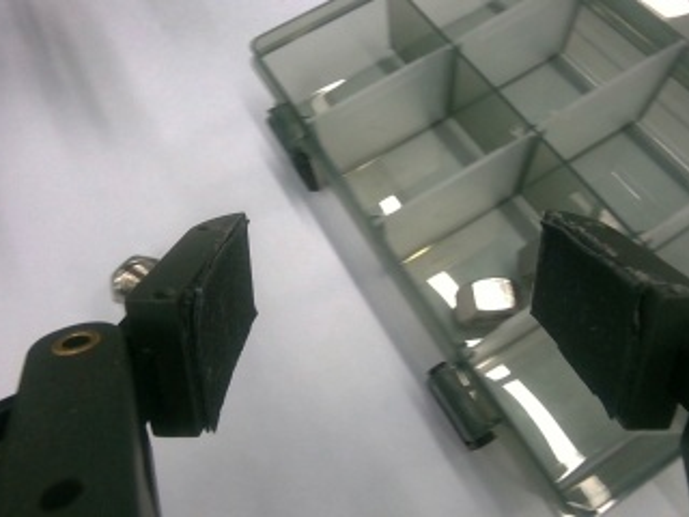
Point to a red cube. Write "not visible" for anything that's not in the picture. not visible
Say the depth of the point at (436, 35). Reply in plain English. The point at (436, 35) has a depth from the camera of 179 mm.
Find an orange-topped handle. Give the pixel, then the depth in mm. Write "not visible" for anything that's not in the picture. not visible
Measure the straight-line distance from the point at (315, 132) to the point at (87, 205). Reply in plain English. The point at (315, 132) and the point at (87, 205) are 121 mm apart.
